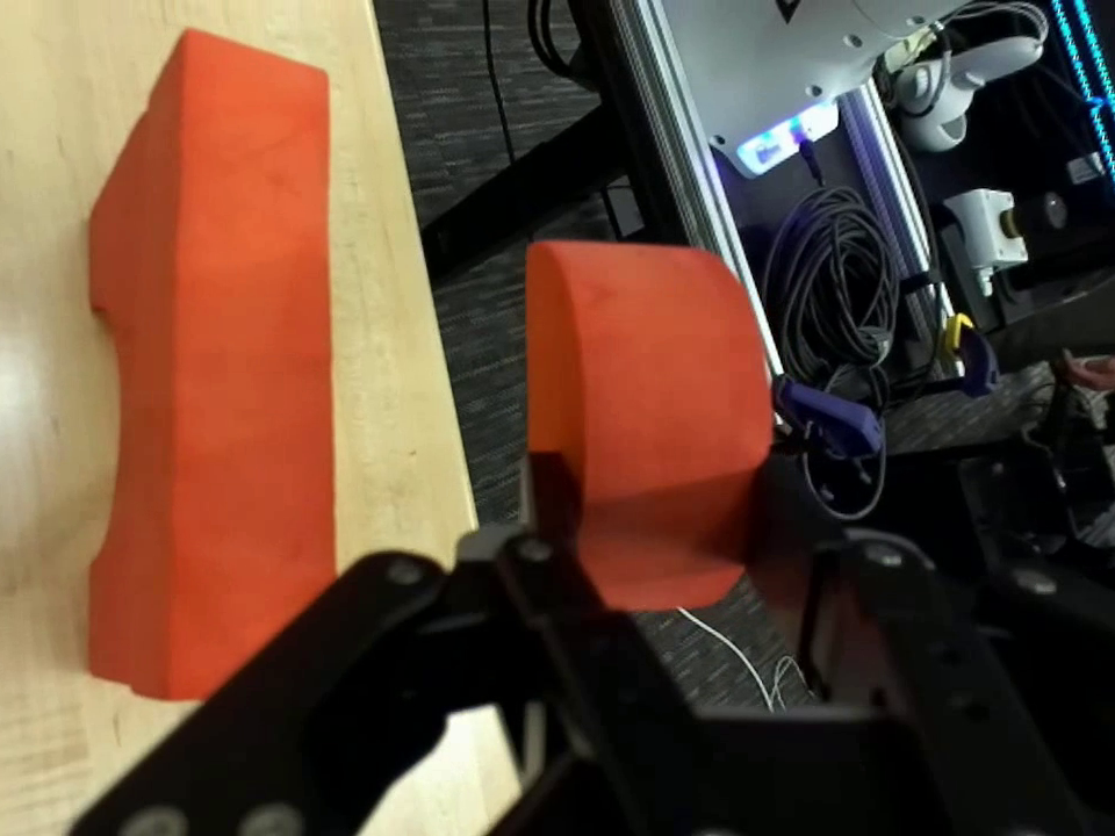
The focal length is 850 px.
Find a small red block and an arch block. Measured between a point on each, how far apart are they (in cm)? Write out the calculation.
Small red block: at (664, 384), depth ≈ 15.7 cm
Arch block: at (250, 370), depth ≈ 19.4 cm
Offset across the image ≈ 8.8 cm
Depth offset = 19.4 - 15.7 = 3.7 cm
Straight-line distance = sqrt(offset across the image^2 + depth offset^2) = sqrt(8.8^2 + 3.7^2) = 9.5 cm
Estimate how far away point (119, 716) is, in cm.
27.0
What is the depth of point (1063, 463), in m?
2.831
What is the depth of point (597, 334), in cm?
15.9
